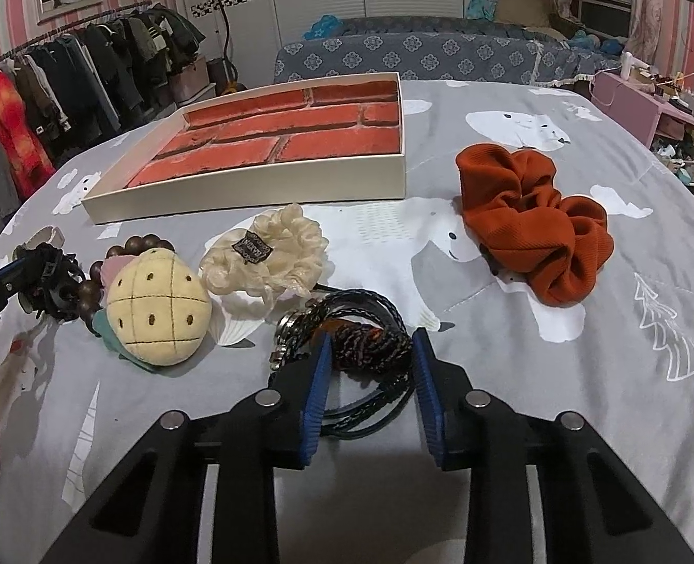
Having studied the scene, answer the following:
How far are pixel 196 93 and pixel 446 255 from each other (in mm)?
3122

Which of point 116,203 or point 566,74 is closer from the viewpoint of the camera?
point 116,203

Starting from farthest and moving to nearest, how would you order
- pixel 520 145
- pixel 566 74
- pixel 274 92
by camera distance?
pixel 566 74
pixel 274 92
pixel 520 145

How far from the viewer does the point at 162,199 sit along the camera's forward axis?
234 millimetres

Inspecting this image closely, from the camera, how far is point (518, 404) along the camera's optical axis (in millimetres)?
112

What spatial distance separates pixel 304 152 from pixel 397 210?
127 mm

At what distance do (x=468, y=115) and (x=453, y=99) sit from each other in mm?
57

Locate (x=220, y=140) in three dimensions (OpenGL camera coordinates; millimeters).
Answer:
(-156, 167, -337)

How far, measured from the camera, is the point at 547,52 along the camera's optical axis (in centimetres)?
102.0

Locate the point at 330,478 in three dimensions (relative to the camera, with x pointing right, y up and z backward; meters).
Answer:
(-0.008, -0.075, -0.106)

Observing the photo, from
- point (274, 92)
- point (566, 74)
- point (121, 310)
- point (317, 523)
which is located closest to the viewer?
point (317, 523)

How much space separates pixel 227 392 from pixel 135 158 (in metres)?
0.350

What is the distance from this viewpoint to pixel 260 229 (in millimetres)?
181

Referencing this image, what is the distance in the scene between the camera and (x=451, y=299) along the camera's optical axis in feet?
0.500

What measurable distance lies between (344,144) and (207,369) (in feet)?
0.744

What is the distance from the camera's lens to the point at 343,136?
288mm

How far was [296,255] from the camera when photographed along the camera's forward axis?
163mm

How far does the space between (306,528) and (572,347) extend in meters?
0.138

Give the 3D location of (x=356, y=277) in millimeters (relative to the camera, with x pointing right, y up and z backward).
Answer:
(5, 2, -171)

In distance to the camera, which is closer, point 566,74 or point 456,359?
point 456,359

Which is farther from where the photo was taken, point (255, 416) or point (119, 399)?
point (119, 399)

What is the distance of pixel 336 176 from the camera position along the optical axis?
0.671 ft

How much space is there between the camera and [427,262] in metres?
0.169
